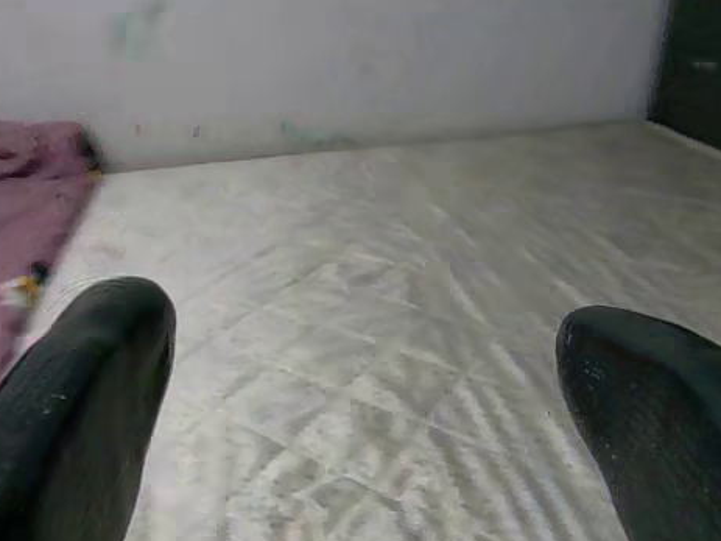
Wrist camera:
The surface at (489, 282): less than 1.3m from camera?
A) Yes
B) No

A

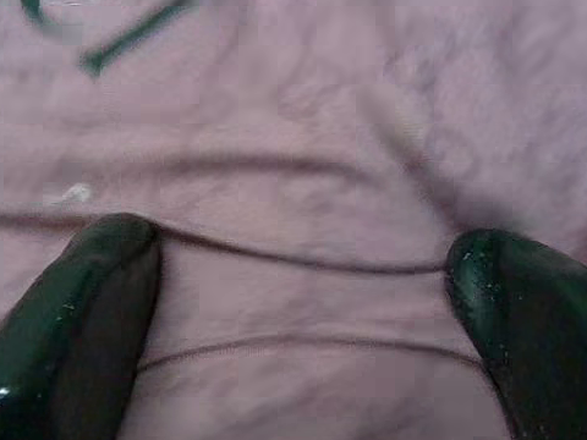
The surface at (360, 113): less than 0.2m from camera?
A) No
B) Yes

B

